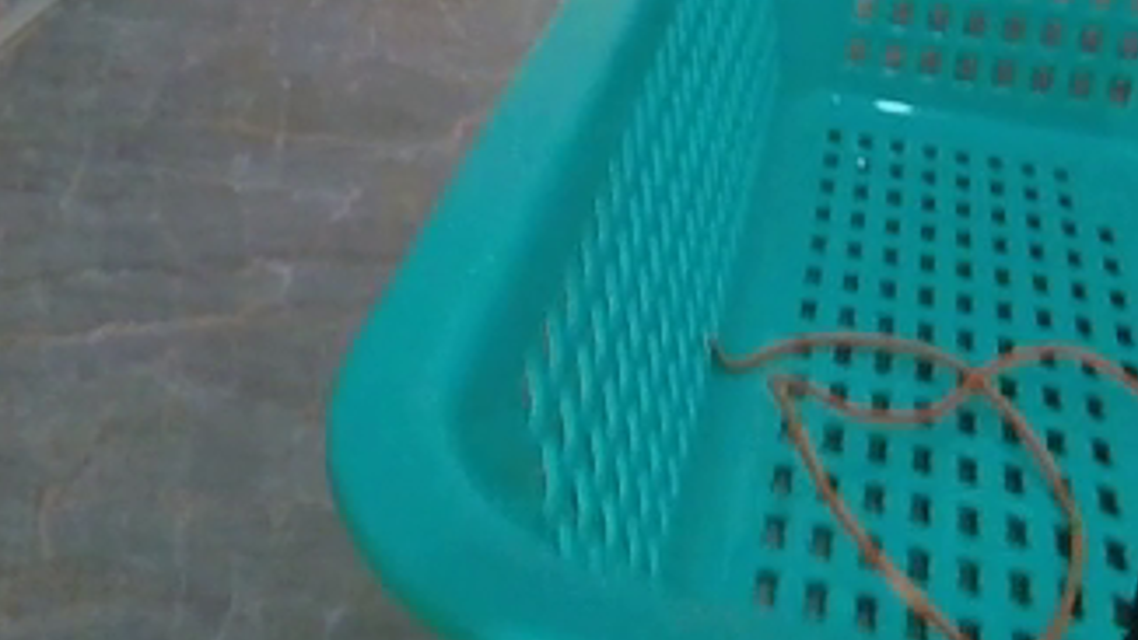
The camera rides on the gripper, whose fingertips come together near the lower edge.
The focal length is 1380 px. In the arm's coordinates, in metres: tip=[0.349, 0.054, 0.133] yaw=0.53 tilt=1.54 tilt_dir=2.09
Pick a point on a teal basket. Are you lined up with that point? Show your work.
Teal basket: at (901, 47)
Spot straight below the gripper: below the picture
Gap right in the picture ≈ 0.146 m
Gap up in the picture ≈ 0.309 m
Picture right, in the arm's axes = (cos(yaw), sin(yaw)) = (cos(0.53), sin(0.53)) = (0.863, 0.506)
Picture up, in the arm's axes = (-sin(yaw), cos(yaw)) = (-0.506, 0.863)
Move = gap right * picture right + gap up * picture up = 0.146 * (0.863, 0.506) + 0.309 * (-0.506, 0.863) = (-0.030, 0.341) m
Target = tip + move = (0.349, 0.054) + (-0.030, 0.341) = (0.319, 0.395) m
Length of the move = sqrt((-0.030)^2 + 0.341^2) = 0.342 m
Lined up (within 0.02 m)? 0.342 >= 0.02, so no
